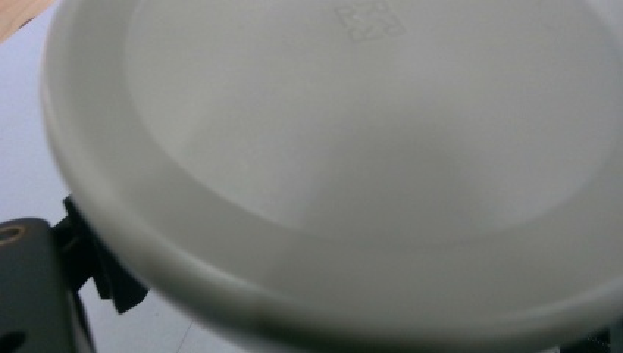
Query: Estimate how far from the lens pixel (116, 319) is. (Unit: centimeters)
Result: 18.6
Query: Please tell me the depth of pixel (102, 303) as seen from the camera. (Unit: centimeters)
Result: 19.0
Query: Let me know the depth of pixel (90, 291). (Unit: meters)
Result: 0.194
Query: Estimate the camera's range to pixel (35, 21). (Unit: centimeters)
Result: 32.4
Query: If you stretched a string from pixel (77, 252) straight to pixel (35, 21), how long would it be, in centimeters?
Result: 38.2
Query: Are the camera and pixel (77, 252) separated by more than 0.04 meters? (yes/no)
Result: yes
